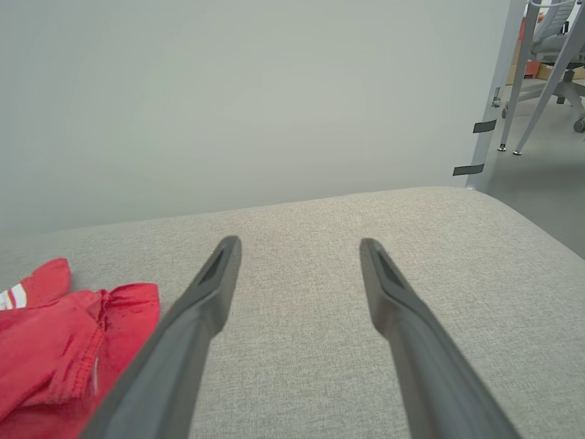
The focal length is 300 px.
How far off is pixel (496, 158) from whoever took this picture? Use cm. Roughly is fine.
155 centimeters

How far does pixel (262, 176) lie from the point of view of this shot? Use cm. Roughly is fine.
63 centimeters

How far back from the lens is pixel (568, 214)? Use cm. Roughly is fine.
112 centimeters

What distance separates pixel (432, 17) from the camera? Use cm. Roughly is fine.
49 centimeters

Which is nearer to the camera, would you say: pixel (142, 16) or pixel (415, 98)?
Pixel (142, 16)

What is the depth value of pixel (284, 70)? Use cm. Roughly is fine.
52 centimeters

